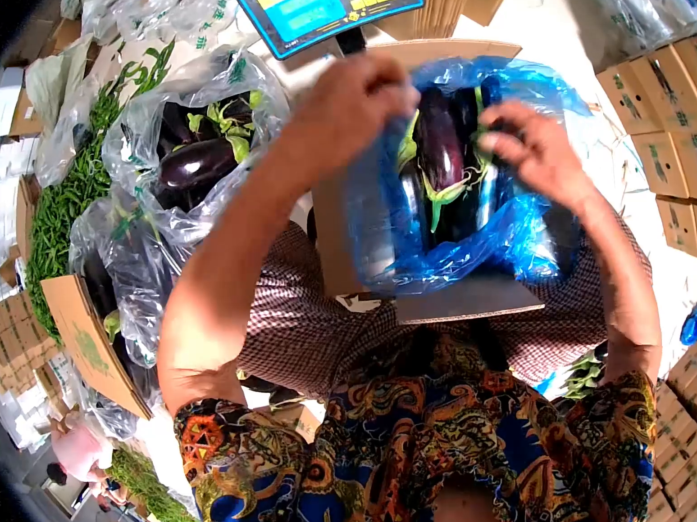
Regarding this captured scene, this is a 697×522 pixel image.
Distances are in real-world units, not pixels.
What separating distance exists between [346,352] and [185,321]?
26.0 cm

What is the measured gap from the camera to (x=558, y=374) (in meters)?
0.685

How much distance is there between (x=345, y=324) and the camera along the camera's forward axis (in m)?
0.389

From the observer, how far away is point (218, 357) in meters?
0.218

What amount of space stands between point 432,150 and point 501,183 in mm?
108

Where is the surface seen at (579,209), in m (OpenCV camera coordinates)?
(0.215, -0.051, 0.189)

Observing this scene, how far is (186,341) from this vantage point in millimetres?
191

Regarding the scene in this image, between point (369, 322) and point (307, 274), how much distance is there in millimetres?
120

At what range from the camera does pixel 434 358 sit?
1.155ft

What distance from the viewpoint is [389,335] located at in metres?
0.413

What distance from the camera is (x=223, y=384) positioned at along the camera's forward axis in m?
0.223

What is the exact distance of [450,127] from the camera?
32.1 centimetres

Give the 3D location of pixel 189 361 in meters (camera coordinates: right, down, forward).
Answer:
(-0.137, 0.084, 0.197)

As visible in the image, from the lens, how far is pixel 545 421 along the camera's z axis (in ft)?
0.627

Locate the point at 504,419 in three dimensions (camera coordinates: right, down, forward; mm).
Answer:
(152, 158, 208)
